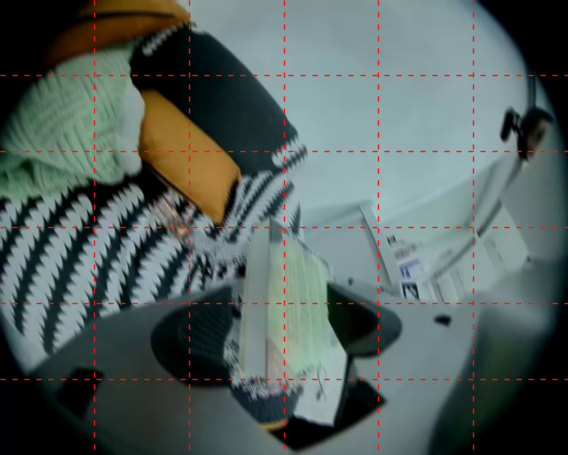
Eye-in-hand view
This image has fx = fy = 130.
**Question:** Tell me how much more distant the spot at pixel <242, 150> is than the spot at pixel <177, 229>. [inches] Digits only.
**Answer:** 4.4

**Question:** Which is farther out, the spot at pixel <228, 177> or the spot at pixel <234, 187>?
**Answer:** spot at pixel <234, 187>

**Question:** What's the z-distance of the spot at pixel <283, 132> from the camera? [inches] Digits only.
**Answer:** 13.4

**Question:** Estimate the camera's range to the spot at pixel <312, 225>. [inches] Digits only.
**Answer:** 29.7

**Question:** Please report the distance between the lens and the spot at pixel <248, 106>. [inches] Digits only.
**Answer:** 10.9

